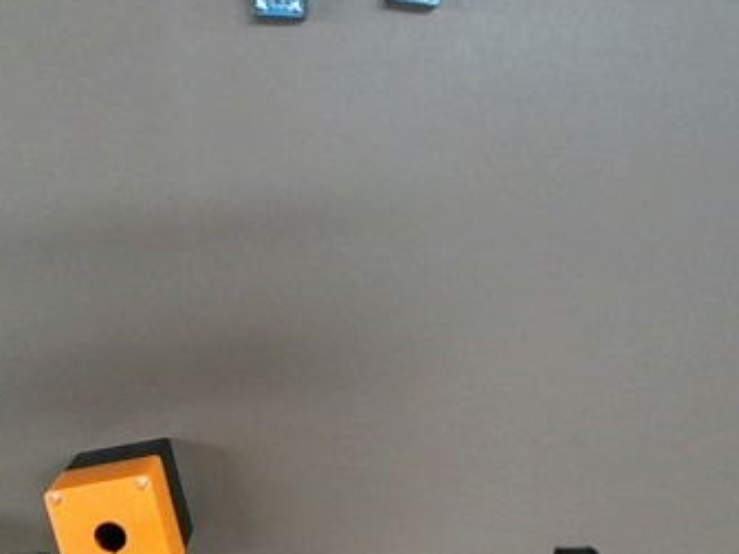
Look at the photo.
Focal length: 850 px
What's the camera depth reading for point (212, 313)? Reply in plain English.
It's about 0.595m away.
Please determine how far apart point (669, 502) and point (260, 262) are. Reply in plain English.
Around 0.344m.
Estimate the distance from the camera to point (445, 304). Reply in plain English.
Roughly 0.594m from the viewpoint.
What's the z-distance of point (31, 335) from the camera? Reply in plain English.
Around 0.598m.
distance camera point (320, 73)
Reply in plain English.
The camera is 0.561m from point (320, 73).
What's the distance from my viewpoint to point (669, 502)? Reply in plain English.
0.626m or so.
Camera-to-point (260, 262) range? Reply in plain English.
That's 0.588m.
From the camera, how far is point (418, 143)? Reply in plain English.
Depth: 0.571m.
